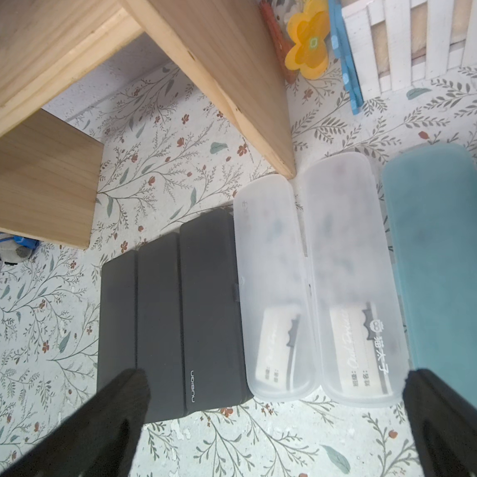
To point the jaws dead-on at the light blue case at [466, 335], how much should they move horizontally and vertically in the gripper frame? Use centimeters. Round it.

Right 15 centimeters / down 8 centimeters

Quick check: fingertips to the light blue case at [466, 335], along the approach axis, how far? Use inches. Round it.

About 4 inches

